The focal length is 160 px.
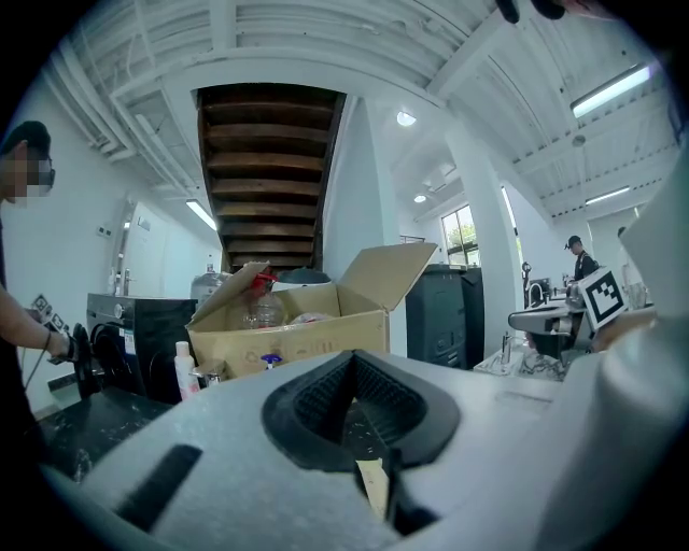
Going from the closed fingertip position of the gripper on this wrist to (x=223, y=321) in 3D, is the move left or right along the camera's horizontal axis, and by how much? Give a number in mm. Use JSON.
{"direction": "left", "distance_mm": 524}

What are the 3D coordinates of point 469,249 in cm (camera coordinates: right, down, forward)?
(420.2, -84.9, 488.3)

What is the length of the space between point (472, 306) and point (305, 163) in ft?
6.61

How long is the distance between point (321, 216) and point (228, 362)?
1.79 metres

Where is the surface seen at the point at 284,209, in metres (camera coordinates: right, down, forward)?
(-0.744, -0.740, 1.725)

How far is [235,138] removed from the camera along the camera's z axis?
3.330ft

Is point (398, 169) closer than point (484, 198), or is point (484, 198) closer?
point (484, 198)

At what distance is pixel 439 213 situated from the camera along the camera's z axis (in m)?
5.83

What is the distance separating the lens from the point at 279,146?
1.23 metres

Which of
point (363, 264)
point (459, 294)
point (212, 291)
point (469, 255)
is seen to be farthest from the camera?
point (469, 255)

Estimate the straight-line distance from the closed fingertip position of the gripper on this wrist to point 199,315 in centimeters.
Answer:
42.0

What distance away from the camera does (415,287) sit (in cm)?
92.7

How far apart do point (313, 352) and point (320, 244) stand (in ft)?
6.61

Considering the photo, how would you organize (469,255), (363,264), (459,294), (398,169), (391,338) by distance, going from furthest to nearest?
(469,255), (398,169), (459,294), (363,264), (391,338)

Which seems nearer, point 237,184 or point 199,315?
point 199,315

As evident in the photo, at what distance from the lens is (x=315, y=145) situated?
4.226ft

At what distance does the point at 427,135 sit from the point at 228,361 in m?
5.10

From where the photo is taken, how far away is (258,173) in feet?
4.53

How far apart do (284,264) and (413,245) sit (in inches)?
82.06

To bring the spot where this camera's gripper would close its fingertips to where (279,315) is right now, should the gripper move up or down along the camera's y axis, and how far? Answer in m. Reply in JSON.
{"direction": "down", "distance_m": 0.125}

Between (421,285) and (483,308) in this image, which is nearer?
(421,285)

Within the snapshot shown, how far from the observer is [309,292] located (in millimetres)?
913

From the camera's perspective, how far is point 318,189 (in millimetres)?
1632

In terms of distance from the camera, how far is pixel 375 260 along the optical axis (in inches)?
28.45

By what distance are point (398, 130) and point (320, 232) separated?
335.4cm

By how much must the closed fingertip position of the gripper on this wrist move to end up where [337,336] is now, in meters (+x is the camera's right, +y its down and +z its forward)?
(-0.037, 0.099, 0.267)

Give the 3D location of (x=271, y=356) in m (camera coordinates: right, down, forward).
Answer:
(-0.164, 0.177, 0.302)
